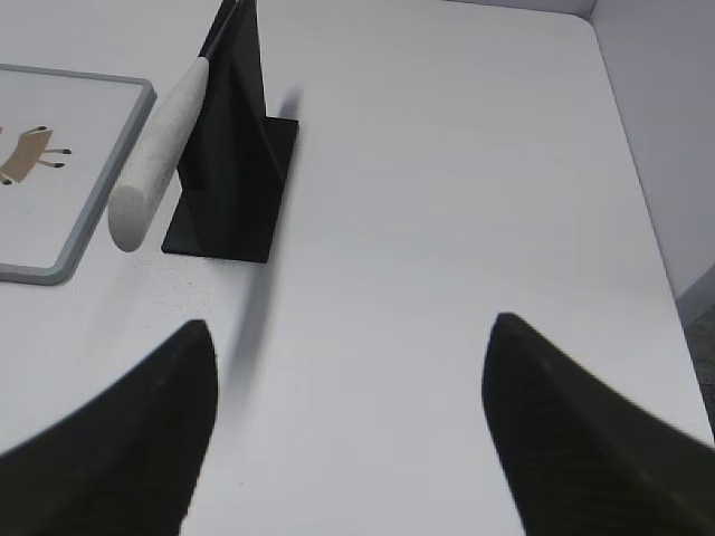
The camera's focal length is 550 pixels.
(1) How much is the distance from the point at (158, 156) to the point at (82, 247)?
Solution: 180mm
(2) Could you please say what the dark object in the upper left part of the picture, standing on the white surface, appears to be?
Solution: A black stand with a flat base
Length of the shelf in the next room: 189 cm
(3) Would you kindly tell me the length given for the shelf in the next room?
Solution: The length given for the shelf in the next room is 189 cm.
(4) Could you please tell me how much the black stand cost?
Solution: I'm afraid the photo can't tell me what the black stand cost.
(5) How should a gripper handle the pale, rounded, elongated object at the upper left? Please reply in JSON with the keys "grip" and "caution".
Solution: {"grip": "close the fingers gently across its narrow side", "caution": "avoid knocking the black object beside it"}
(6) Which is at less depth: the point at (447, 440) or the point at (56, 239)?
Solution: The point at (447, 440)
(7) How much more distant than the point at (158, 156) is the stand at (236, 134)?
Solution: 124mm
